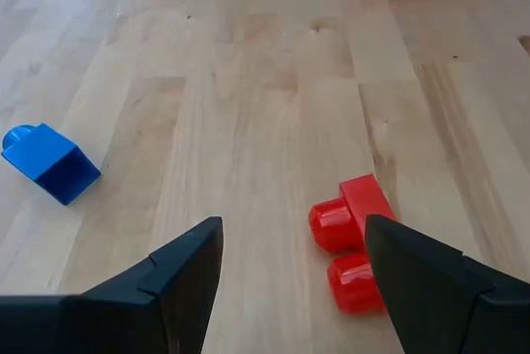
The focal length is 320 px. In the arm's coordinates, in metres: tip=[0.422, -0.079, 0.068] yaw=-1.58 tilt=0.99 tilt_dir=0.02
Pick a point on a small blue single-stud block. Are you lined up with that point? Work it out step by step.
Small blue single-stud block: pixel (39, 151)
Going straight down, the gripper lands at: (289, 298)
Error right in the image: about -0.150 m
Error up in the image: about 0.080 m
Image right, in the arm's axes = (cos(yaw), sin(yaw)) = (cos(-1.58), sin(-1.58)) = (-0.009, -1.000)
Image up, in the arm's axes = (-sin(yaw), cos(yaw)) = (1.000, -0.009)
Move = error right * image right + error up * image up = -0.150 * (-0.009, -1.000) + 0.080 * (1.000, -0.009) = (0.081, 0.149) m
New position = tip + move = (0.422, -0.079) + (0.081, 0.149) = (0.503, 0.070) m
Length of the move = sqrt(0.081^2 + 0.149^2) = 0.170 m
Lined up (within 0.02 m)? 0.170 >= 0.02, so no
